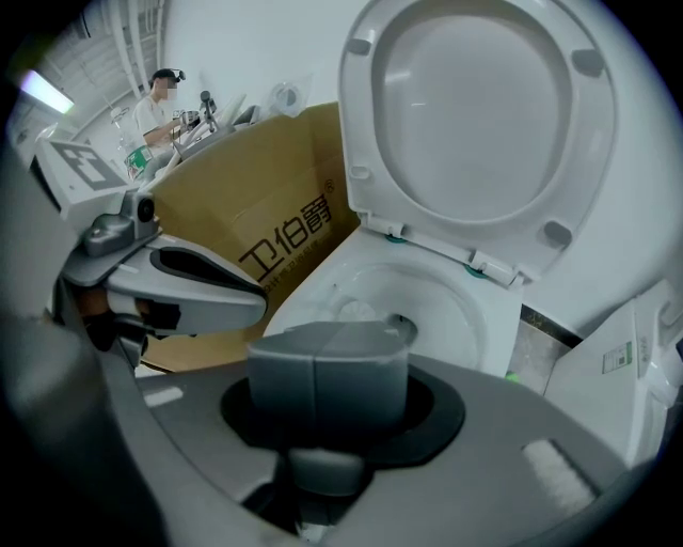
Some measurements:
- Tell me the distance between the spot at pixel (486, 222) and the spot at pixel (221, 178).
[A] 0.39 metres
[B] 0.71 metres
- [A] 0.39 metres
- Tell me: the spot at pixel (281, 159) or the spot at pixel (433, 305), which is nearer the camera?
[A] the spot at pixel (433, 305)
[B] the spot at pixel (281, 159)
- [B] the spot at pixel (281, 159)
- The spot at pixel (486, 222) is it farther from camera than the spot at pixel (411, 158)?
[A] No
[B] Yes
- [A] No
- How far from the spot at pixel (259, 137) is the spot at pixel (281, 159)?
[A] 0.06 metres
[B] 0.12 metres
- [A] 0.06 metres
